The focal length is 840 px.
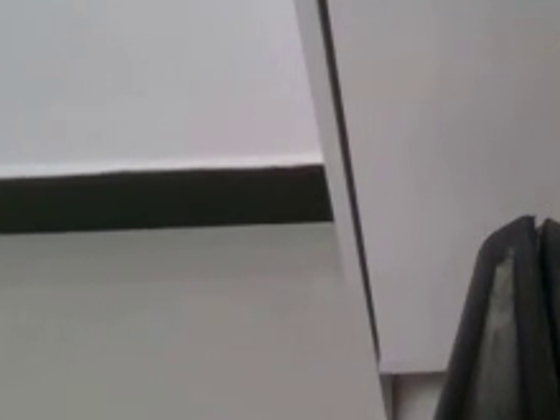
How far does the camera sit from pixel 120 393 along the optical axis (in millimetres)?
743

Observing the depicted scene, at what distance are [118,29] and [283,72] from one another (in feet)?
0.431

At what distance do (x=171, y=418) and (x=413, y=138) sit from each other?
0.410 metres

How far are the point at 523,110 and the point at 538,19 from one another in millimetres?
49

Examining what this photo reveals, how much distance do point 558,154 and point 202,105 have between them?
1.372 feet

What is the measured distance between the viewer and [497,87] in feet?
1.226

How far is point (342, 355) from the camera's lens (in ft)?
2.364

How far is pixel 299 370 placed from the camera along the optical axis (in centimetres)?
72.2

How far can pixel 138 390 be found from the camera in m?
0.742

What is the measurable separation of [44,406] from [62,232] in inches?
7.22

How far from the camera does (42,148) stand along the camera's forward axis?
81.3 cm

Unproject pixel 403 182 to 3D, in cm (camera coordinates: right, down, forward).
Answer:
(6.2, -1.4, 42.0)

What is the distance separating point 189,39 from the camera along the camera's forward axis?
71.4 cm

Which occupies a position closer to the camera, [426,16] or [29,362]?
[426,16]

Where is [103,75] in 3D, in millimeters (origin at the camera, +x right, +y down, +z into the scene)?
(-140, -110, 750)

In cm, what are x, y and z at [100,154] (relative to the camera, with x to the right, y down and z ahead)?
(-15.5, -4.8, 80.9)

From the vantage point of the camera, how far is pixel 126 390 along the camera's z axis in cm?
74.4

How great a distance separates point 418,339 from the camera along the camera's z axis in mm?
515

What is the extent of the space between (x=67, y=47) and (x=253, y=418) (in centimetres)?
33.6

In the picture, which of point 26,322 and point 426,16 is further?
point 26,322
